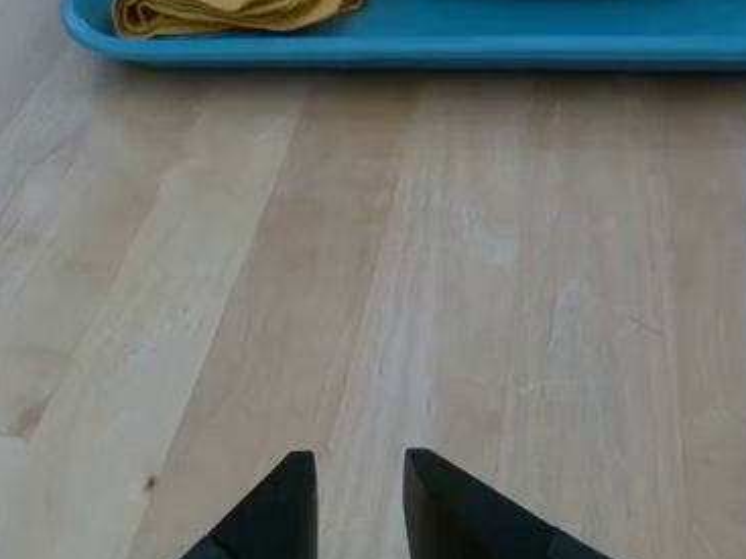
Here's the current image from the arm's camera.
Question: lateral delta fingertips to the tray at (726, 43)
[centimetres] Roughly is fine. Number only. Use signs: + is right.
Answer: +14

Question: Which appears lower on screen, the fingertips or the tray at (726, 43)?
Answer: the fingertips

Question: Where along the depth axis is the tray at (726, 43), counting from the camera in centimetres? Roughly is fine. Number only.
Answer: 23

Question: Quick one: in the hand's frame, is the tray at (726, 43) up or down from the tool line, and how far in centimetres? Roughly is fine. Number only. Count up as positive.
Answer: +8

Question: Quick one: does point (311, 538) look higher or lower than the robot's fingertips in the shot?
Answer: lower

